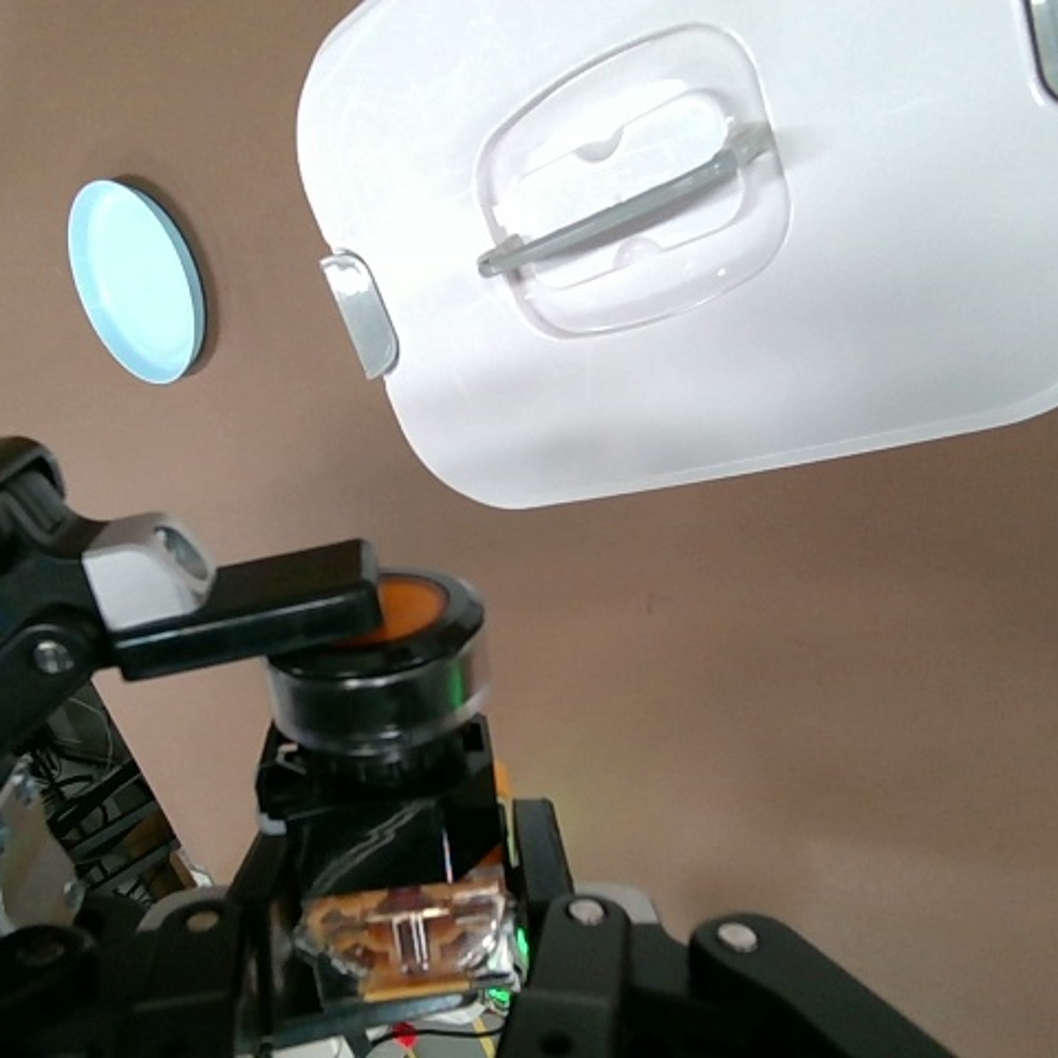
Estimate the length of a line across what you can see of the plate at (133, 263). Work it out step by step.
True size ≈ 18.6 cm
Edges: (95, 181), (177, 378)
Apparent size = √((177 - 95)² + (378 - 181)²) = 213 px
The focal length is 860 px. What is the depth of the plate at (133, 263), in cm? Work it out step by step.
Distance from the camera = focal length · true size / apparent size = 860 · 18.6 / 213 = 75.1 cm
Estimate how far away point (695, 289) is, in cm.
33.7
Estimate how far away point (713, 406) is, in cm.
35.6
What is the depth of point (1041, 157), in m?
0.251
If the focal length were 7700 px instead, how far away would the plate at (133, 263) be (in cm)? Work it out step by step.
Distance from the camera = focal length · true size / apparent size = 7700 · 18.6 / 213 = 672.4 cm
